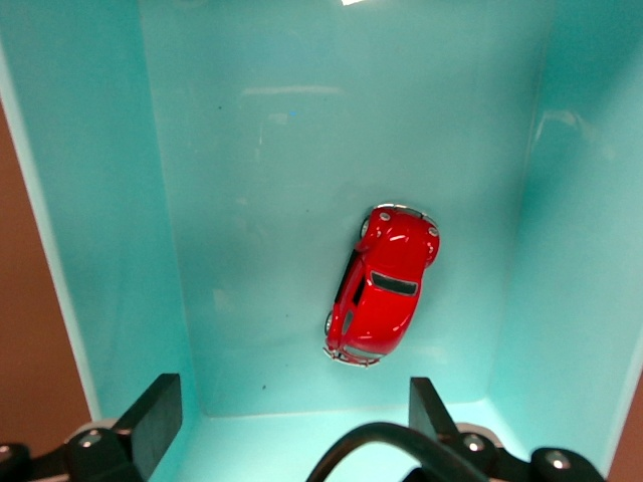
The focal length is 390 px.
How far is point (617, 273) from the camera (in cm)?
19.1
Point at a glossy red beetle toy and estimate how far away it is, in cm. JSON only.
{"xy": [398, 245], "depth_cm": 22.9}
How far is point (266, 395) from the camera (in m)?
0.29
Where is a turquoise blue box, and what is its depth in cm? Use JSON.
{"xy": [208, 145], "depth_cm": 22.4}
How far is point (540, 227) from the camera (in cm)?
23.7
